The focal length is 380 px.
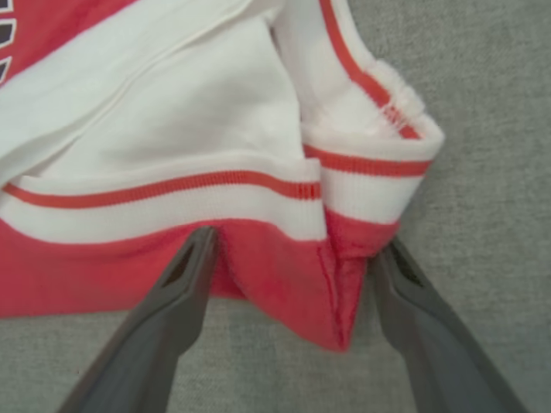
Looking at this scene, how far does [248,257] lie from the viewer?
0.10 metres

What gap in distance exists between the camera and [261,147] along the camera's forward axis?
9.5 centimetres

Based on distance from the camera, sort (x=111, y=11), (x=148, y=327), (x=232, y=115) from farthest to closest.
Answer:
(x=111, y=11)
(x=232, y=115)
(x=148, y=327)

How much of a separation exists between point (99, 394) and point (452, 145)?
92 millimetres

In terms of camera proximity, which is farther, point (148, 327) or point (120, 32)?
point (120, 32)

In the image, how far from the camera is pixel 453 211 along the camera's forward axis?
0.09 m

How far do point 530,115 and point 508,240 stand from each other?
1.21 inches

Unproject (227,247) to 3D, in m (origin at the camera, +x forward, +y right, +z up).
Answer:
(0.103, -0.013, -0.011)

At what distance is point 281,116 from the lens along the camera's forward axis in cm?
9.3

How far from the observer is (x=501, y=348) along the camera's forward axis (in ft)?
0.29

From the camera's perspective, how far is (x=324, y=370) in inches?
3.98

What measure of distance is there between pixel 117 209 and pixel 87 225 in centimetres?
1.2

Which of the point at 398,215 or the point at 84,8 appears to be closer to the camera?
the point at 398,215

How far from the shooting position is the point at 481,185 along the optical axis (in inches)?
3.66

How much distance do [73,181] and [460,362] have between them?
0.11 metres

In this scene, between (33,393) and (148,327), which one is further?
(33,393)

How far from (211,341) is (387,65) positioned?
0.09m

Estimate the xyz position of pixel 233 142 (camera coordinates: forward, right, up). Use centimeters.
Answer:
(9.8, -1.1, 1.6)

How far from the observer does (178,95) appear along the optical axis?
0.09m

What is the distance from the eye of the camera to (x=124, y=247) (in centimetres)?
11.0

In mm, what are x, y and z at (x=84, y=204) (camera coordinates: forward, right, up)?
(110, -55, 1)

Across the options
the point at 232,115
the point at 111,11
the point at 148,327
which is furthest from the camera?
the point at 111,11

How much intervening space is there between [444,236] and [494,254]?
12 millimetres
